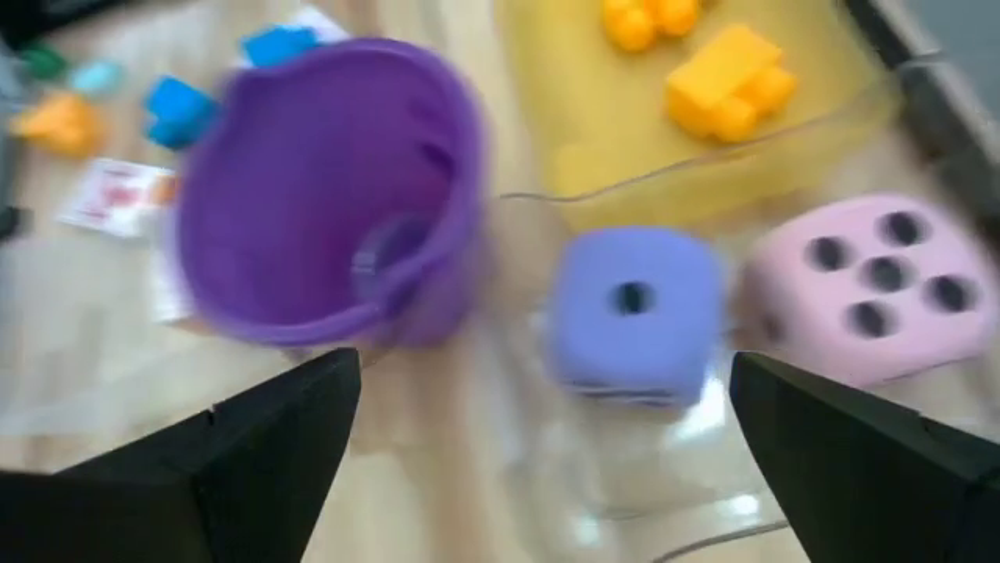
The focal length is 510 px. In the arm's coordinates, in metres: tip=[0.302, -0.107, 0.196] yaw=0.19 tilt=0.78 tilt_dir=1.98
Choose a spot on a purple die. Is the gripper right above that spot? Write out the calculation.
Purple die: pixel (636, 299)
Going straight down, the gripper lands at: (593, 452)
Error right in the picture ≈ 0.028 m
Error up in the picture ≈ 0.061 m
Picture right, in the arm's axes = (cos(yaw), sin(yaw)) = (cos(0.19), sin(0.19)) = (0.982, 0.189)
Picture up, in the arm's axes = (-sin(yaw), cos(yaw)) = (-0.189, 0.982)
Move = error right × picture right + error up × picture up = 0.028 × (0.982, 0.189) + 0.061 × (-0.189, 0.982) = (0.016, 0.065) m
Target = tip + move = (0.302, -0.107) + (0.016, 0.065) = (0.318, -0.042) m
Distance to move = √(0.016² + 0.065²) = 0.067 m
Lined up (within 0.02 m)? 0.067 ≥ 0.02, so no
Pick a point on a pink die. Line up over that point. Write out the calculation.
Pink die: pixel (869, 283)
Going straight down, the gripper lands at: (593, 452)
Error right in the picture ≈ 0.127 m
Error up in the picture ≈ 0.060 m
Picture right, in the arm's axes = (cos(yaw), sin(yaw)) = (cos(0.19), sin(0.19)) = (0.982, 0.189)
Picture up, in the arm's axes = (-sin(yaw), cos(yaw)) = (-0.189, 0.982)
Move = error right × picture right + error up × picture up = 0.127 × (0.982, 0.189) + 0.060 × (-0.189, 0.982) = (0.113, 0.083) m
Target = tip + move = (0.302, -0.107) + (0.113, 0.083) = (0.415, -0.024) m
Distance to move = √(0.113² + 0.083²) = 0.140 m
Already lined up (within 0.02 m)? 0.140 ≥ 0.02, so no
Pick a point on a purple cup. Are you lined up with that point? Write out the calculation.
Purple cup: pixel (338, 150)
Going straight down, the gripper lands at: (593, 452)
Error right in the picture ≈ -0.143 m
Error up in the picture ≈ 0.177 m
Picture right, in the arm's axes = (cos(yaw), sin(yaw)) = (cos(0.19), sin(0.19)) = (0.982, 0.189)
Picture up, in the arm's axes = (-sin(yaw), cos(yaw)) = (-0.189, 0.982)
Move = error right × picture right + error up × picture up = -0.143 × (0.982, 0.189) + 0.177 × (-0.189, 0.982) = (-0.174, 0.147) m
Target = tip + move = (0.302, -0.107) + (-0.174, 0.147) = (0.128, 0.040) m
Distance to move = √((-0.174)² + 0.147²) = 0.228 m
Lined up (within 0.02 m)? 0.228 ≥ 0.02, so no
